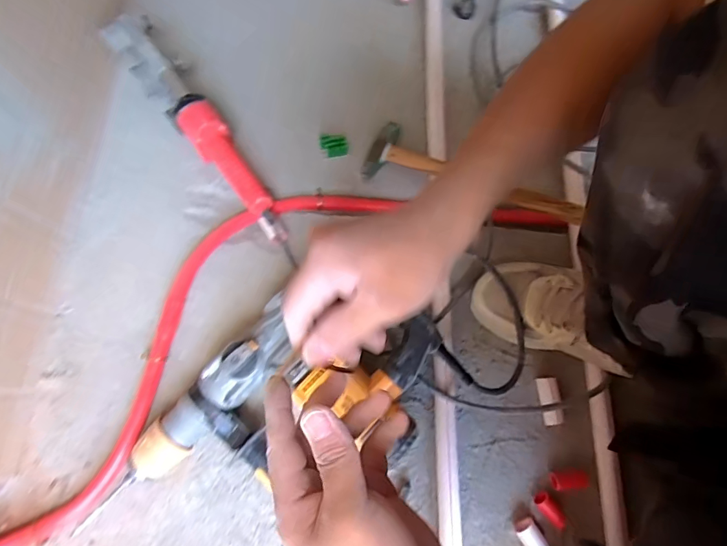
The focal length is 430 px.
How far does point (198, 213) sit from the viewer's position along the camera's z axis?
2.034 ft

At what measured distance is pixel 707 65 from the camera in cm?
16.2

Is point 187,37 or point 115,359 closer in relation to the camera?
point 115,359

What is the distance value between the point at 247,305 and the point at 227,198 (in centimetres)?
17.1

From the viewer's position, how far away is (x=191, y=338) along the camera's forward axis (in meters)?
0.555

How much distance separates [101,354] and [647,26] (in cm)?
64.6

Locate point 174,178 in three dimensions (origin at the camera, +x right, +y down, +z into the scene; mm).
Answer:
(-278, -139, 629)

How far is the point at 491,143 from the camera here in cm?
28.8

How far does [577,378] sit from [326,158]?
0.461m

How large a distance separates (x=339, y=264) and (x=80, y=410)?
18.74 inches

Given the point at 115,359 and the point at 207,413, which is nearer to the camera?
the point at 207,413

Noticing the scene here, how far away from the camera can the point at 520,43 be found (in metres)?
0.866

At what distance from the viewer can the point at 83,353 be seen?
55.5 centimetres

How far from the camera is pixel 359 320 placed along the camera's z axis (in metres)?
0.266

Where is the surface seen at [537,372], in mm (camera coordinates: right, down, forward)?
(233, 133, 574)

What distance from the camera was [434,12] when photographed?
738mm

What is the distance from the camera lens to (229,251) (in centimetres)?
60.2

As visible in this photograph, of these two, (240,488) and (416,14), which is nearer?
(240,488)

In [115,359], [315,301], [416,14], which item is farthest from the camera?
[416,14]

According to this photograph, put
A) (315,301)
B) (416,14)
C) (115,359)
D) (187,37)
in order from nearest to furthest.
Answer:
(315,301) → (115,359) → (416,14) → (187,37)

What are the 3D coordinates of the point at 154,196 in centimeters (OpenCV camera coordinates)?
(-30.1, -11.0, 61.7)

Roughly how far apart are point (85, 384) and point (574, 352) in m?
0.619

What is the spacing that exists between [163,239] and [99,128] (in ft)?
0.607
